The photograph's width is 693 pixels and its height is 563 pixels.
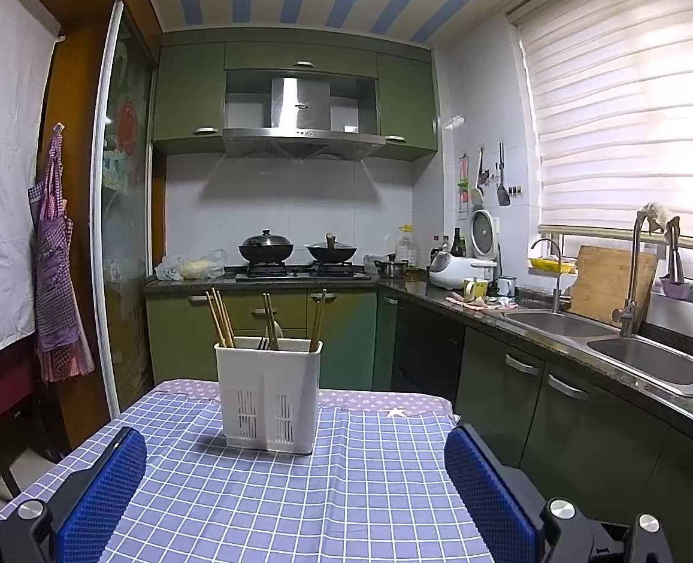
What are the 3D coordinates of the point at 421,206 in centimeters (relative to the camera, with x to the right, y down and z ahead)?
(53.1, -52.3, 250.8)

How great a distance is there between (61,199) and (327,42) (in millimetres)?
1781

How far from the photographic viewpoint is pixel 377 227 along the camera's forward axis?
2.612 metres

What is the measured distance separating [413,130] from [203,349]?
6.000 ft

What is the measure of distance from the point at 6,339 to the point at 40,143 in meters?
0.833

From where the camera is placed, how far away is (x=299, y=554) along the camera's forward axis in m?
0.290

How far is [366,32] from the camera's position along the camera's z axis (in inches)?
79.04

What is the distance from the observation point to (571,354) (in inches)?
29.48

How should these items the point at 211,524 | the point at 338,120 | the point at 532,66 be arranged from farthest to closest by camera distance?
the point at 338,120 → the point at 532,66 → the point at 211,524

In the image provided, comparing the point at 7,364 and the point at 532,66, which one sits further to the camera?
the point at 532,66

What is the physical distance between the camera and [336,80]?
2152mm

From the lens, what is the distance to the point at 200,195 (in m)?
2.269

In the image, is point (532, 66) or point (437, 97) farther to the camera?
point (437, 97)

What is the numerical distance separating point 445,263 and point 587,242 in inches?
28.00

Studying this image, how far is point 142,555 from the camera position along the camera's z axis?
0.814 ft

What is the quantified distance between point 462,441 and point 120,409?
1.653 meters

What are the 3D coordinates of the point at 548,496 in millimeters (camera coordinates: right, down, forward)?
(542, 511, 721)

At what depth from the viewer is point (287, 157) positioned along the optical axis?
2.392 meters

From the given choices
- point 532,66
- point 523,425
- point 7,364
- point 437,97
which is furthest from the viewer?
point 437,97

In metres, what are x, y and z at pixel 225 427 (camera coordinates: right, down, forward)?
(-0.173, 0.212, 0.486)

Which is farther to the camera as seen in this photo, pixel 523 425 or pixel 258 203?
pixel 258 203

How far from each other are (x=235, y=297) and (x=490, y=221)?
137.1 cm

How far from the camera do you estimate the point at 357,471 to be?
0.451 meters
